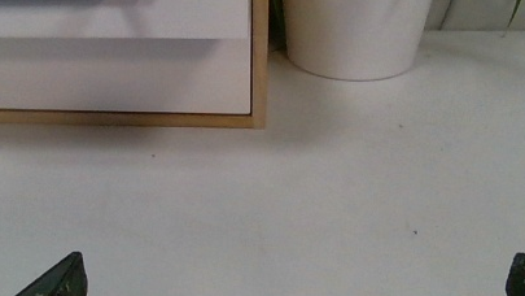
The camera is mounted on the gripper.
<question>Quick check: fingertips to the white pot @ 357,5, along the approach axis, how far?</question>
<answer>About 15.9 in</answer>
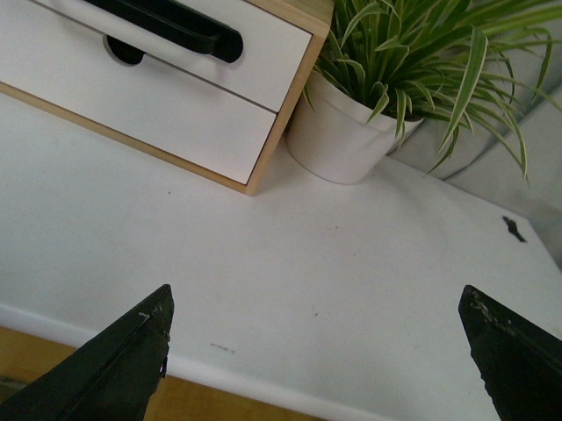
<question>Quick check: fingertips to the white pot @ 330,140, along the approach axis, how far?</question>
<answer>About 15.1 in</answer>
